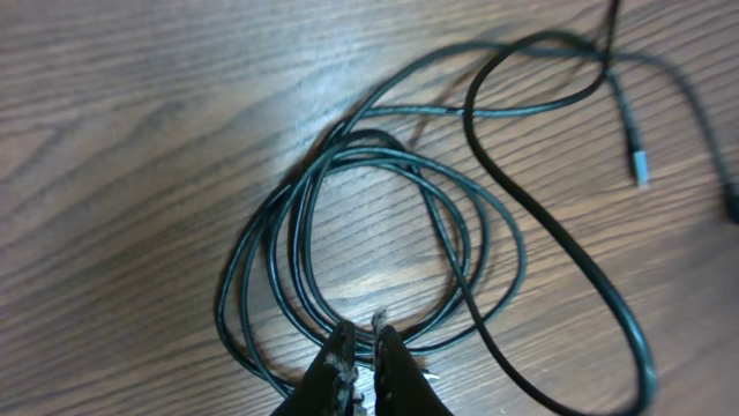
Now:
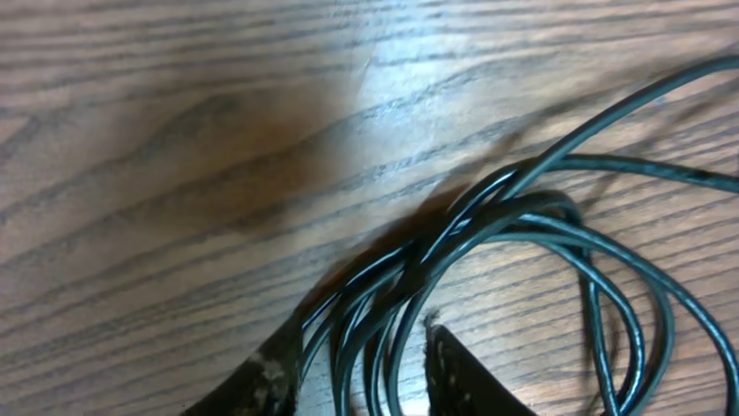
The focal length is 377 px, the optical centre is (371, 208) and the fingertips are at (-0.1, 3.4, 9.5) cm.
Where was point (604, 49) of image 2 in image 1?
[398, 48]
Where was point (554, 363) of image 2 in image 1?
[418, 250]
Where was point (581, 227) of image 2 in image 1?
[406, 153]
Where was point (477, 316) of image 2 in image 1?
[358, 222]
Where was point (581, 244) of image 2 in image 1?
[409, 163]
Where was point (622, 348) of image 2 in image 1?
[458, 236]
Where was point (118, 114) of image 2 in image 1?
[110, 120]
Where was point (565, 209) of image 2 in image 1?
[388, 141]
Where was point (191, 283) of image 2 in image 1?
[167, 222]
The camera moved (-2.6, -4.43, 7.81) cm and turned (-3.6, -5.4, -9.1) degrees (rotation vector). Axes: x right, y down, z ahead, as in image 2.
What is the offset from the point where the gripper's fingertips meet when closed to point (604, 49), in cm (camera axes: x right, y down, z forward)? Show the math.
Match in image 1: (398, 48)
Lens distortion: small
With the camera's turn undone = (398, 48) rotated by (3.6, 5.4, 9.1) degrees = (463, 26)
Parallax in x = 463 - 604 = -141 px
Pixels from centre = 463 - 371 = 92 px
Depth = (focal length × move right - pixels from centre × move ahead) / parallax = (377 × (-2.6) - 92 × 7.81) / (-141) = (-980.2 - 718.52) / (-141) = -1698.72 / (-141) = 12.0 cm
Right of the camera ≈ 7.5 cm
Down from the camera ≈ -5.2 cm
From the fingertips = (right, down, depth) - fingertips = (7.5, -5.2, 12.0) - (-0.1, 3.4, 9.5) = (7.6, -8.6, 2.5) cm
Would the fingertips close on that exact spot? no
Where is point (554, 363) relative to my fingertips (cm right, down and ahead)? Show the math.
Match in image 1: (418, 250)
Lens distortion: small
With the camera's turn undone = (418, 250) rotated by (3.6, 5.4, 9.1) degrees = (449, 236)
Parallax in y = 236 - 363 = -127 px
Pixels from centre = 236 - 208 = 28 px
Depth = (focal length × move down - pixels from centre × move ahead) / parallax = (377 × (-4.43) - 28 × 7.81) / (-127) = (-1670.11 - 218.68) / (-127) = -1888.79 / (-127) = 14.9 cm
Right of the camera = (x - centre x) × depth / focal length = (554 - 371) × 14.9 / 377 = 7.2 cm
Down from the camera = (y - centre y) × depth / focal length = (363 - 208) × 14.9 / 377 = 6.1 cm
From the fingertips = (right, down, depth) - fingertips = (7.2, 6.1, 14.9) - (-0.1, 3.4, 9.5) = (7.3, 2.7, 5.4) cm
Would the fingertips close on that exact spot? no
